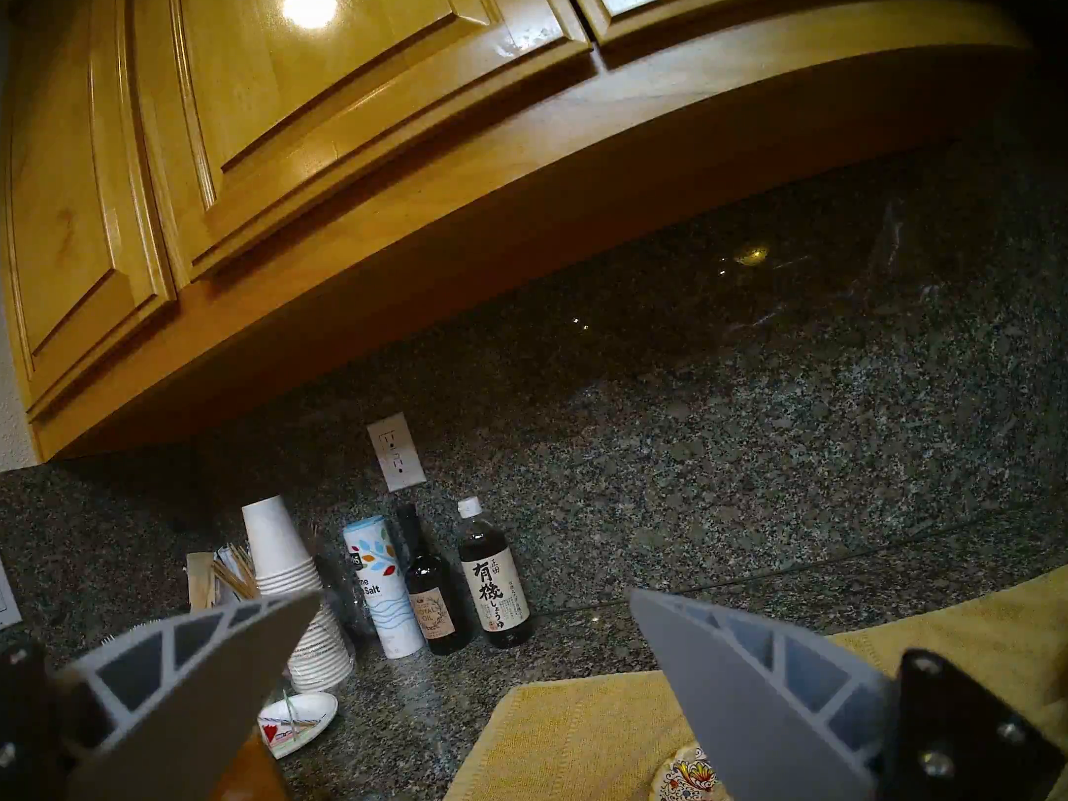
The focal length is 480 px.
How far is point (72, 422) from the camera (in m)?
0.602
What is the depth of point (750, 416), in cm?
55.7
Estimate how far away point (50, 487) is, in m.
0.645
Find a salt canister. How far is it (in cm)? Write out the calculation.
Location: (375, 559)
Edge pixels: (360, 520), (410, 654)
Span in the image = √((410 - 360)² + (654 - 520)²) = 143 px
True span ≈ 21.3 cm
Depth = focal length × true span / span in the image = 480 × 21.3 / 143 = 71.5 cm
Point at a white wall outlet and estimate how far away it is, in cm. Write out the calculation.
Location: (392, 440)
Edge pixels: (384, 418), (408, 486)
Span in the image = √((408 - 384)² + (486 - 418)²) = 72 px
True span ≈ 11.0 cm
Depth = focal length × true span / span in the image = 480 × 11.0 / 72 = 73.3 cm
